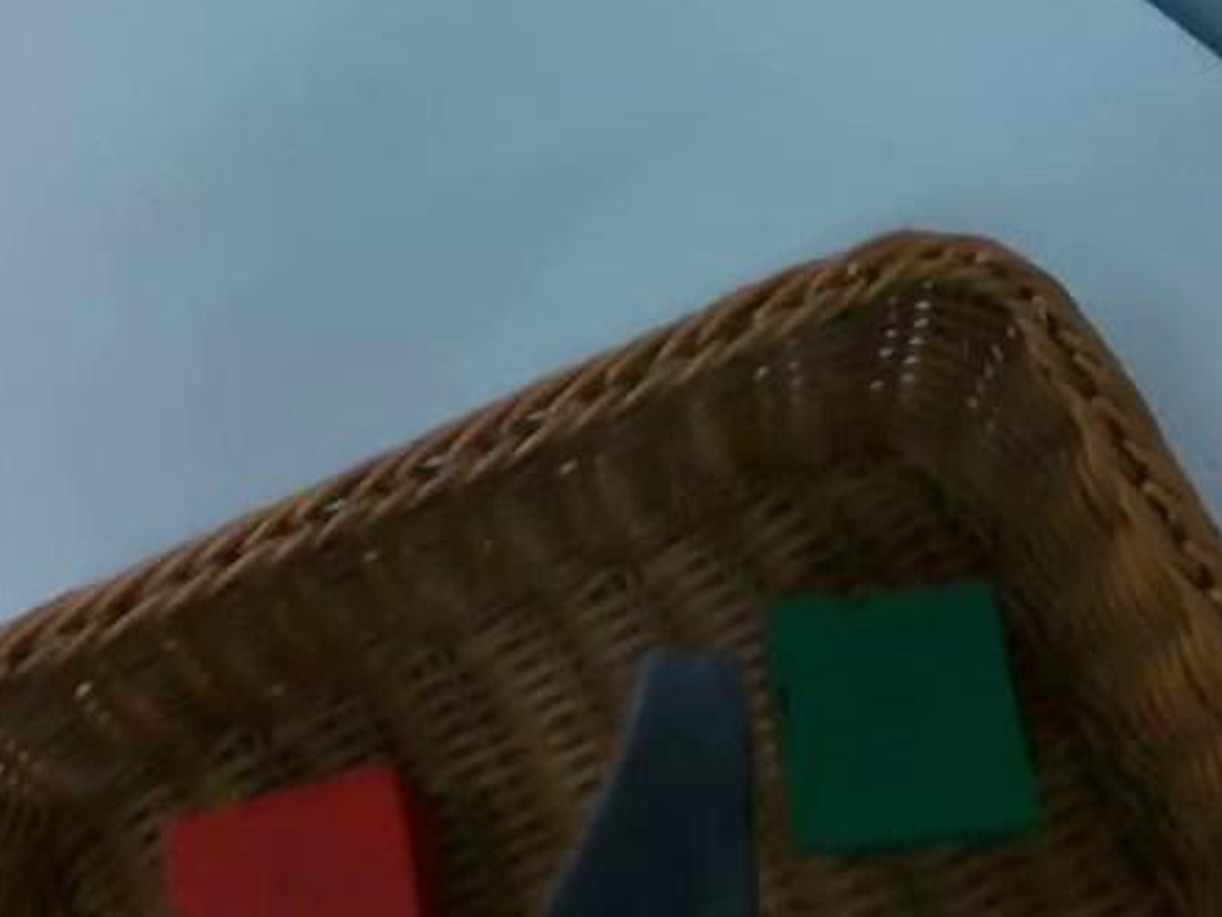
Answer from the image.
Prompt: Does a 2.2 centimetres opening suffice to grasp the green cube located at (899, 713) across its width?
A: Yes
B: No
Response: B: No

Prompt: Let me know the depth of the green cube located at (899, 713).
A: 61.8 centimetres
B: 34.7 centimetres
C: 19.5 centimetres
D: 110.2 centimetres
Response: B: 34.7 centimetres

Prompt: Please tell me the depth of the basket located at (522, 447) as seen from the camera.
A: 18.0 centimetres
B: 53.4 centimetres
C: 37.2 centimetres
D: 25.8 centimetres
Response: C: 37.2 centimetres

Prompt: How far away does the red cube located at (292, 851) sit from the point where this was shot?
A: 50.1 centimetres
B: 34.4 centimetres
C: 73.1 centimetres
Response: B: 34.4 centimetres

